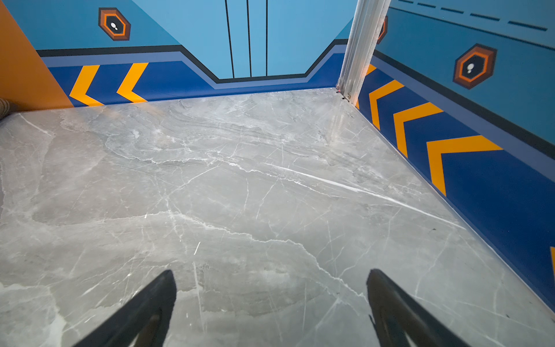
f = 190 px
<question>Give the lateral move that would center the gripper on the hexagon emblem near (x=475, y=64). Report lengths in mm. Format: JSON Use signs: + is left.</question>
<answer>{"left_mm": -256}</answer>
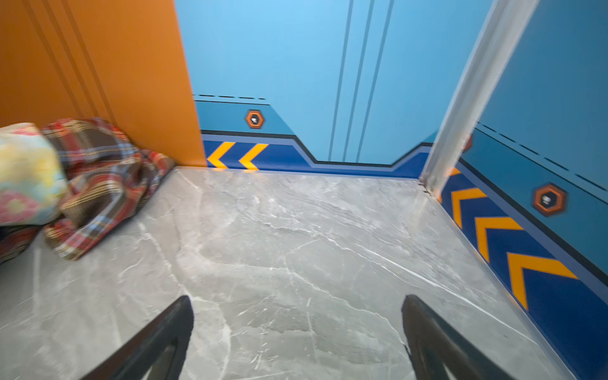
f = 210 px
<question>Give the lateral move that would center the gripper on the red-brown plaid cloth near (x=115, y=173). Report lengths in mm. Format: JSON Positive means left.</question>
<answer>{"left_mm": 312}</answer>
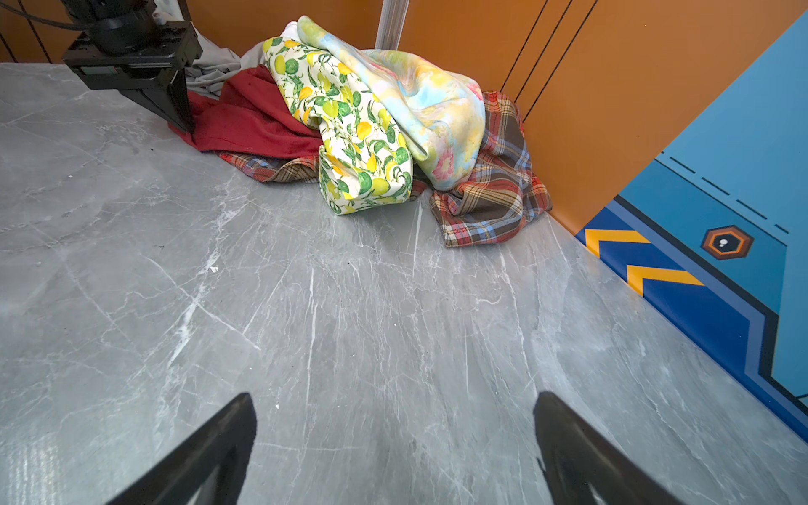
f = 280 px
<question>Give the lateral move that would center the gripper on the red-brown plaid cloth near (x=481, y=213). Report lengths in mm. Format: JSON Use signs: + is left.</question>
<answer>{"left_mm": -127}</answer>
